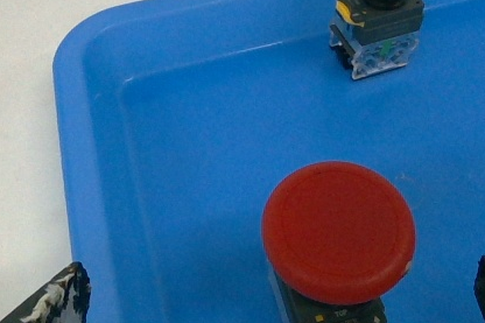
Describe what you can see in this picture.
A blue tray with a raised rim sits on a pale surface. In it are a push button with a big red cap and a dark body, and another switch-like part with a dark top and a clear lower section, cut off by the top edge. Dark gripper tips show at the left and right edges.
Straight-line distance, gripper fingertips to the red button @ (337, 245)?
roughly 2.1 cm
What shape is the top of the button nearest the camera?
Its top is round, like a disc.
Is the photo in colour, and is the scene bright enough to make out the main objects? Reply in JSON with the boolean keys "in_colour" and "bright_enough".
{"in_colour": true, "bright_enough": true}
